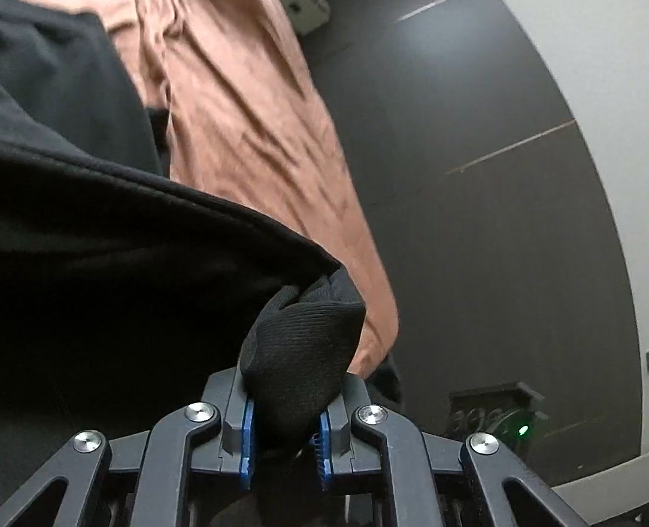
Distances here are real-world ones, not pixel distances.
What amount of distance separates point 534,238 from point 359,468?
51.88 inches

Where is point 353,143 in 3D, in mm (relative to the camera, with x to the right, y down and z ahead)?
(120, -466, 1392)

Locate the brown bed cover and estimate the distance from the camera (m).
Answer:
(222, 58), 0.375 m

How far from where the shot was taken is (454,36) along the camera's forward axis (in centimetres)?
121.2

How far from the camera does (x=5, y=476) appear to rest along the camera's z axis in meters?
0.09

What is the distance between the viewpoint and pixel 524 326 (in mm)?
1173

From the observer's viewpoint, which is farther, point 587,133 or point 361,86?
point 361,86

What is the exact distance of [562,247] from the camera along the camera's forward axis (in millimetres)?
1116

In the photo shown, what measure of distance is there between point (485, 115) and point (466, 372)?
36.97 inches

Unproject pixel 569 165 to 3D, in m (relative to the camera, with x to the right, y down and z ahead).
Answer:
(0.898, -0.335, 1.093)

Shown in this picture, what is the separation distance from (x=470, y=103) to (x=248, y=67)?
107.6 cm

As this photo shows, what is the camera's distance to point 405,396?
1.35 meters

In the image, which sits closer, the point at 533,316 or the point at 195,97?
the point at 195,97

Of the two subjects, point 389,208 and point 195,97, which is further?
point 389,208

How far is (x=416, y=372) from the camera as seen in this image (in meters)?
1.33

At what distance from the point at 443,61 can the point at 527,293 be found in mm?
921

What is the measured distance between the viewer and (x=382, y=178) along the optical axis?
135.5 cm

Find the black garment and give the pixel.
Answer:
(0, 250)

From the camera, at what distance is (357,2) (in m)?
1.34
